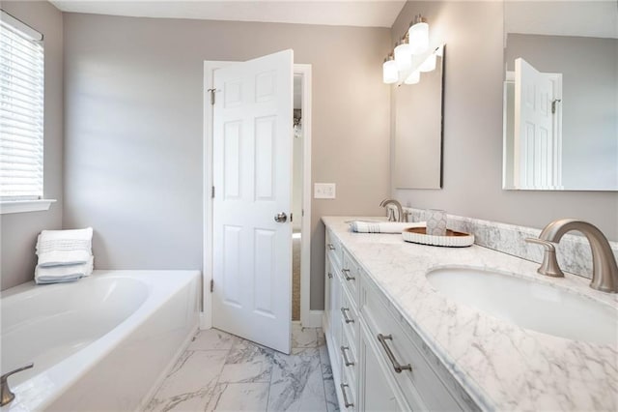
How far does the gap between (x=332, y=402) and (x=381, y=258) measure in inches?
38.2

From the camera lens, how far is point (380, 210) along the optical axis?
208 centimetres

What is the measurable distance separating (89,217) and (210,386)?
1616 millimetres

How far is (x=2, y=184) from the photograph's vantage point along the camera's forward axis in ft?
5.16

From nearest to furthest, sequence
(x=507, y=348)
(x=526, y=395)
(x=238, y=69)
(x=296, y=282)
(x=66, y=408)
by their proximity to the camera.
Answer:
(x=526, y=395) → (x=507, y=348) → (x=66, y=408) → (x=238, y=69) → (x=296, y=282)

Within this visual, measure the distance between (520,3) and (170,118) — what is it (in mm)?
2147

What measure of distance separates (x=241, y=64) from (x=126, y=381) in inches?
78.0

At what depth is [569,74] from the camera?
71 centimetres

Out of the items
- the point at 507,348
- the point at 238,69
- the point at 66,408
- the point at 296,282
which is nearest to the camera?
the point at 507,348

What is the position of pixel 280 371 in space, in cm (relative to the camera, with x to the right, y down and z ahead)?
(-17, 99, 150)

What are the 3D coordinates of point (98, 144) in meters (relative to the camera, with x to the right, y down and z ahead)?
(-1.65, -0.48, 1.97)

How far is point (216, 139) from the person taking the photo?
1.94 m

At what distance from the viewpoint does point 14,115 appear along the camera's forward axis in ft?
5.39

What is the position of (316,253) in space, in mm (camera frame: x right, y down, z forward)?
(59, 390, 2043)

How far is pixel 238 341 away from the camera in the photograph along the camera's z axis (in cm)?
182

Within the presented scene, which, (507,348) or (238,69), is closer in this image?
(507,348)

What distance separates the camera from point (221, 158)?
75.7 inches

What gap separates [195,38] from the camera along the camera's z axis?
198 centimetres

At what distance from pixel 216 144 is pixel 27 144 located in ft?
4.10

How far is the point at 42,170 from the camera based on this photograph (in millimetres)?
1823

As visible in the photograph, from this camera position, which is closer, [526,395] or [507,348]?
[526,395]

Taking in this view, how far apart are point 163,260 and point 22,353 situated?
2.78 ft

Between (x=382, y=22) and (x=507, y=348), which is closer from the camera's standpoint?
(x=507, y=348)
